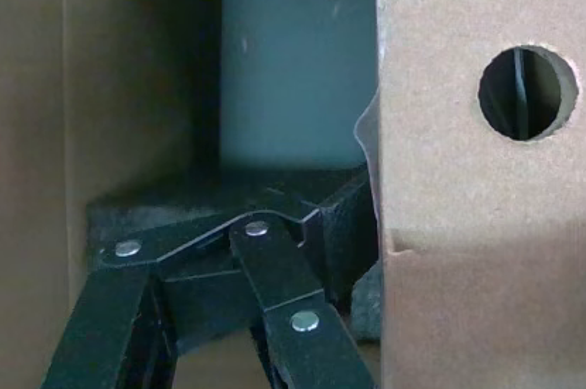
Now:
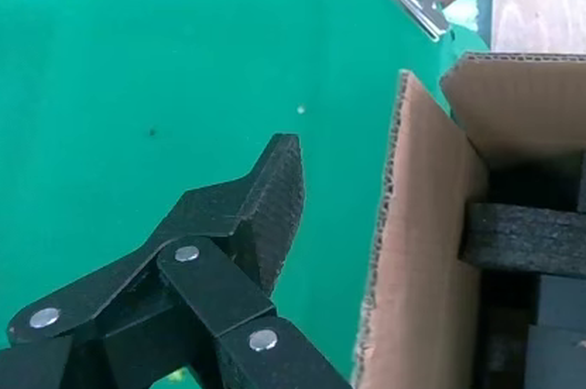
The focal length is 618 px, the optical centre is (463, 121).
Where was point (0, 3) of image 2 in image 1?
out of view
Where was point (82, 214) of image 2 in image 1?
out of view
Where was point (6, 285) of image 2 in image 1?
out of view
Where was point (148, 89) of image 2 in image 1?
out of view
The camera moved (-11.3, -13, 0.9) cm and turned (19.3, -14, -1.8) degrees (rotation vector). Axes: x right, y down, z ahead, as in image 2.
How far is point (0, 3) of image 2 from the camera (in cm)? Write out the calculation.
Same point in image 1: out of view, so can't triangulate
Depth by eye ≈ 60.1 cm
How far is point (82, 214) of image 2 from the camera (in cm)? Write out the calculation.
Same point in image 1: out of view, so can't triangulate
Depth by eye ≈ 54.4 cm
